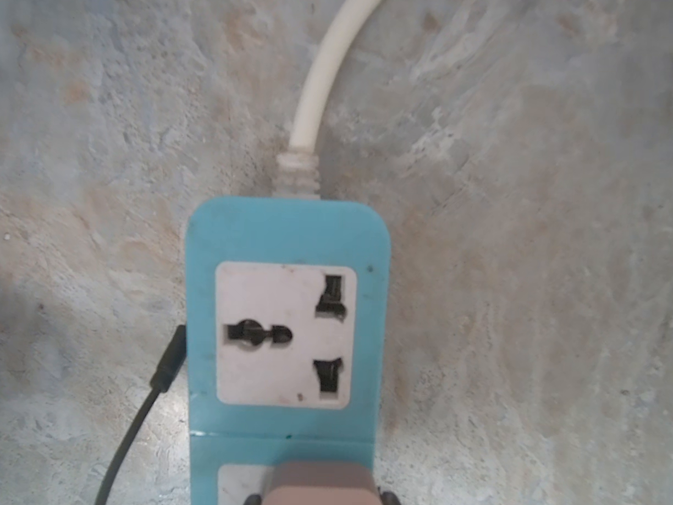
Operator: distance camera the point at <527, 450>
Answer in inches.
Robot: approximately 5.1in
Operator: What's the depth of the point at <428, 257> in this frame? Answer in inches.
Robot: approximately 4.8in
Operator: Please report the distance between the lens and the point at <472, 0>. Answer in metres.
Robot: approximately 0.118m
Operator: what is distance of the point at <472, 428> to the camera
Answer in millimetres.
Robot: approximately 127mm
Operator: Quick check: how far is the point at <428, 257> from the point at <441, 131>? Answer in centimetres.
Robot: approximately 3.6cm
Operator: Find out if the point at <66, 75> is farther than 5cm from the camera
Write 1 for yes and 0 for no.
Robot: 1
